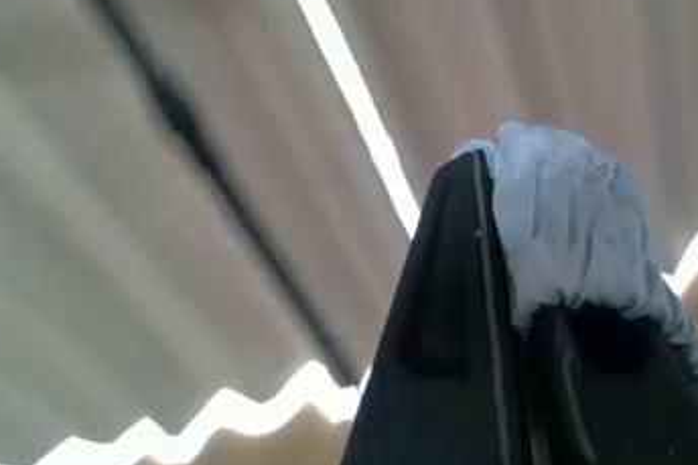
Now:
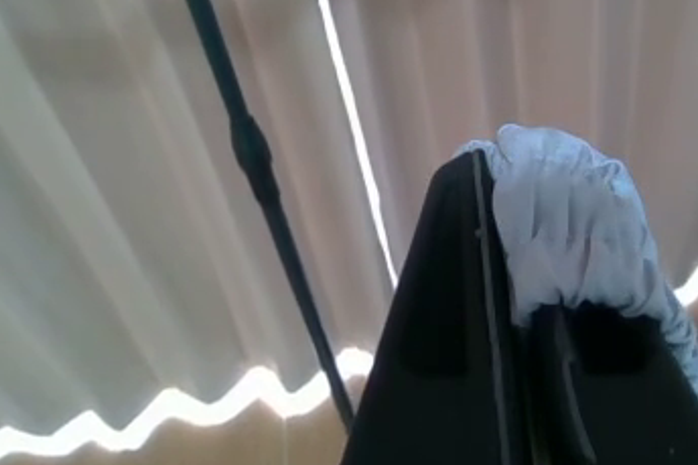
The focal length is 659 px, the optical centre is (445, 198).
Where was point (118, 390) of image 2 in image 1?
[166, 399]
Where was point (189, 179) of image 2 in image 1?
[184, 169]
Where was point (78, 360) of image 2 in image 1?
[115, 373]
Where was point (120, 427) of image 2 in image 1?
[177, 433]
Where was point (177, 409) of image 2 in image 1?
[229, 415]
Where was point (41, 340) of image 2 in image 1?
[73, 355]
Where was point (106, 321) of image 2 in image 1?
[136, 331]
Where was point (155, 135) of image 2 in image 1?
[138, 123]
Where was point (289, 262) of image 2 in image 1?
[255, 244]
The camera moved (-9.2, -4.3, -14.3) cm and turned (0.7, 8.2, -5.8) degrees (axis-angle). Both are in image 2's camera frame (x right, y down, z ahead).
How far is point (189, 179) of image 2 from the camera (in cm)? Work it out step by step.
In image 1: (184, 169)
Lens distortion: small
Corrected for the turn = (184, 169) rotated by (-0.7, -8.2, 5.8) degrees = (72, 142)
Shift in x = 72 - 189 = -117 px
Pixels from centre = 72 - 445 = -373 px
Depth = (focal length × move right - pixels from centre × move ahead) / shift = (659 × (-9.2) - (-373) × (-14.3)) / (-117) = (-6062.8 - 5333.9) / (-117) = -11396.7 / (-117) = 97.4 cm
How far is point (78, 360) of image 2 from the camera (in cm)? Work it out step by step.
In image 1: (115, 373)
Lens distortion: small
Corrected for the turn = (115, 373) rotated by (-0.7, -8.2, 5.8) degrees = (-33, 355)
Shift in x = -33 - 78 = -111 px
Pixels from centre = -33 - 445 = -478 px
Depth = (focal length × move right - pixels from centre × move ahead) / shift = (659 × (-9.2) - (-478) × (-14.3)) / (-111) = (-6062.8 - 6835.4) / (-111) = -12898.2 / (-111) = 116.2 cm
